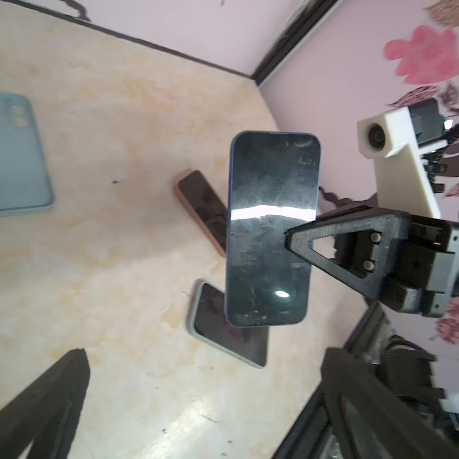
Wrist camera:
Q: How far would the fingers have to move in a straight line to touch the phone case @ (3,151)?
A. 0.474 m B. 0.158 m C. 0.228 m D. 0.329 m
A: D
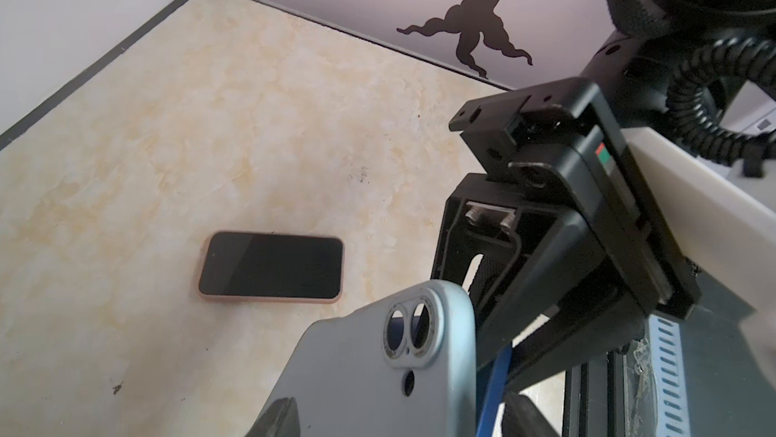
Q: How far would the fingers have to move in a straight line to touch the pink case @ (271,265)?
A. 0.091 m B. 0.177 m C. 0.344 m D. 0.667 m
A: C
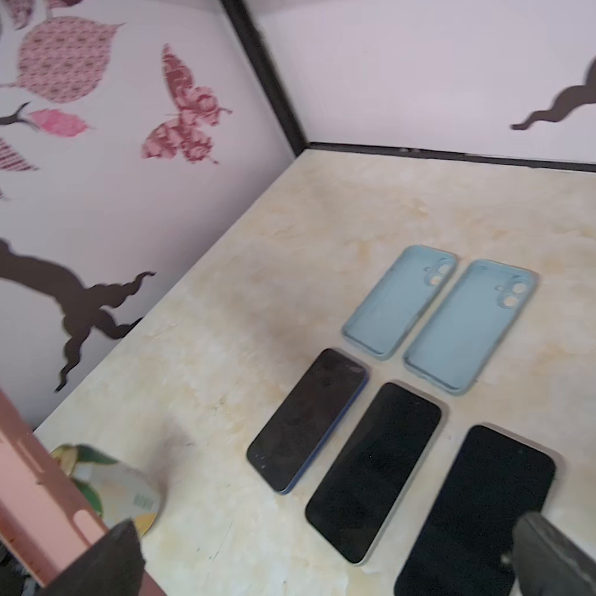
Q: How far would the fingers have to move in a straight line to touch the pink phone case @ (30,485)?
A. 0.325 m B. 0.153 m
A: B
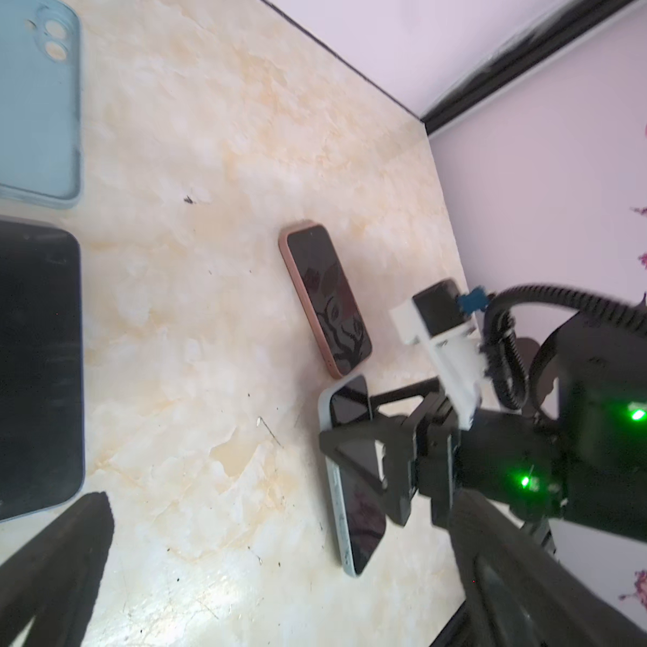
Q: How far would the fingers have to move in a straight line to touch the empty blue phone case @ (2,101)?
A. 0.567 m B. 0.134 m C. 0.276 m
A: C
